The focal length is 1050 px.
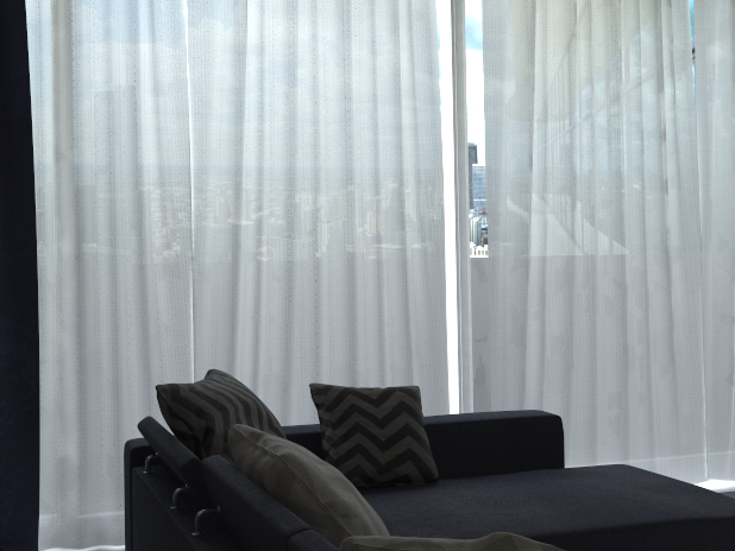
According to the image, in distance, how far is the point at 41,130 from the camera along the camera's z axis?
13.1 feet

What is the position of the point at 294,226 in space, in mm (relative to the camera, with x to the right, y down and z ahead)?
(-301, -203, 4309)

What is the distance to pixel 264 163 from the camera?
14.1 ft

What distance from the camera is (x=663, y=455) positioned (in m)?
4.93

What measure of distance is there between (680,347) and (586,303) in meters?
0.56

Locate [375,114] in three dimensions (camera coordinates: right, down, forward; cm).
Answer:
(3, -68, 444)

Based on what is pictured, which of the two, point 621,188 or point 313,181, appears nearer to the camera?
point 313,181

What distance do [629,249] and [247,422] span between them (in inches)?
91.4

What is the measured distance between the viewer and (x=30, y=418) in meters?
3.95

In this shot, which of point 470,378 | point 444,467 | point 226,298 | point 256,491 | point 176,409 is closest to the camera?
point 256,491

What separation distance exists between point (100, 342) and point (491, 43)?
6.90ft

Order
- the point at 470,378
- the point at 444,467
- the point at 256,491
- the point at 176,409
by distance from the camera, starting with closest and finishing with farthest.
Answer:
the point at 256,491 → the point at 176,409 → the point at 444,467 → the point at 470,378

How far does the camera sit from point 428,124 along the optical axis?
455cm

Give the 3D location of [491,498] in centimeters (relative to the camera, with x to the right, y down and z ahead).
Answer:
(39, 71, 336)

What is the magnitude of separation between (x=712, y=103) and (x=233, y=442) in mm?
3353

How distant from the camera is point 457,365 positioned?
15.4 feet

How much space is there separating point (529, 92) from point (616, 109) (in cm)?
46

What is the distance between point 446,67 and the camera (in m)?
4.70

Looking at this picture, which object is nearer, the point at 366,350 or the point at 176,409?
the point at 176,409

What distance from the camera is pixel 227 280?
13.9 feet

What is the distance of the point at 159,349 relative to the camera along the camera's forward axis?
4.18 meters

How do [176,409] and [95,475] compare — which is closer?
[176,409]

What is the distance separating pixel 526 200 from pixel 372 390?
1309mm
